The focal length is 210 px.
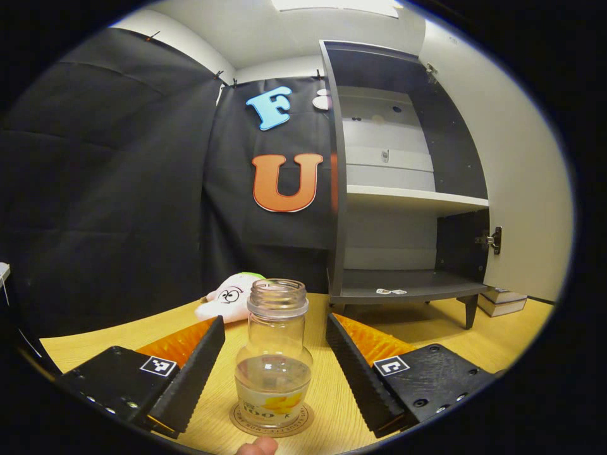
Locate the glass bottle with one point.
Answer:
[274,354]

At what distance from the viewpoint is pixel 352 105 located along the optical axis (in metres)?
0.629

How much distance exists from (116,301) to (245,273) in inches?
21.94

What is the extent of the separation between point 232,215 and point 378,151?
66.7 cm

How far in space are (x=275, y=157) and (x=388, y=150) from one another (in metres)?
0.496

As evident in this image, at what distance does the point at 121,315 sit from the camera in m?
0.467

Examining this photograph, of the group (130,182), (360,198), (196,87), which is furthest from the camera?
(196,87)

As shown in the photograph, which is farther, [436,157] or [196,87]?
[196,87]

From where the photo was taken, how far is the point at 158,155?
0.614 m

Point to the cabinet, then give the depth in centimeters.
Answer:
(403, 189), 32.4 centimeters

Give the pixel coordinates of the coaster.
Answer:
(271, 431)

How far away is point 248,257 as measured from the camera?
0.857 meters

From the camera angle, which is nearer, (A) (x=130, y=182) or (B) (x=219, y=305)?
(B) (x=219, y=305)

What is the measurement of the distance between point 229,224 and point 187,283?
36.9cm

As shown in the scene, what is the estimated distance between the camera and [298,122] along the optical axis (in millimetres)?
876

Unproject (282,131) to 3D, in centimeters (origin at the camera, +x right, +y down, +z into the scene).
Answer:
(-8.8, -53.3, 88.0)

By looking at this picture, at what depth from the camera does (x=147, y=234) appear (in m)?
0.605

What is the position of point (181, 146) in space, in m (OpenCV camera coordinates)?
(-0.526, -0.414, 0.707)

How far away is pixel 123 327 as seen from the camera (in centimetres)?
29.3

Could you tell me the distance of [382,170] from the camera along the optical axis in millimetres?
609
